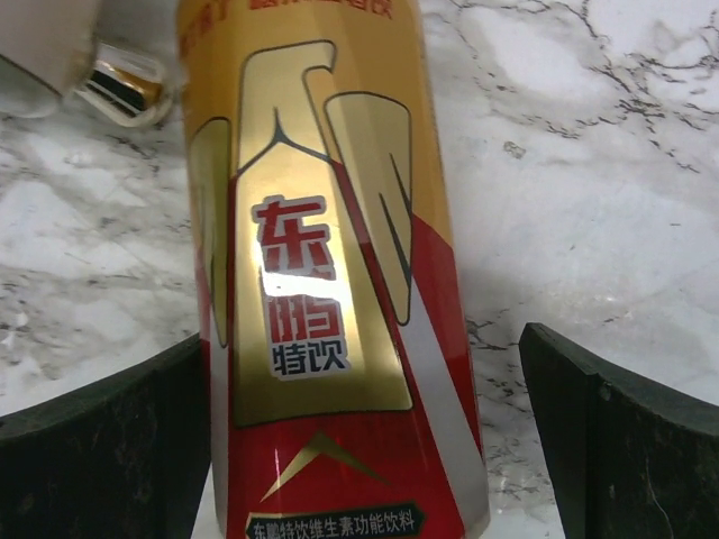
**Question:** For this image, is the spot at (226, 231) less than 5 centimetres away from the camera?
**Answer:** no

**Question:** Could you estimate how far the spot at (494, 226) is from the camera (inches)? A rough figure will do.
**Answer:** 6 inches

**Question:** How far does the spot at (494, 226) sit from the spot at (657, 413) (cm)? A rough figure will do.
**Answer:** 9 centimetres

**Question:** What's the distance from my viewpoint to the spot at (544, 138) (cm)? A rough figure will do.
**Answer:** 16 centimetres

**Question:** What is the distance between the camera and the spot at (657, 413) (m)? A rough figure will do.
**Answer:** 0.07 metres

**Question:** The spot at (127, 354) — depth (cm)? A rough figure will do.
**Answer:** 18 centimetres

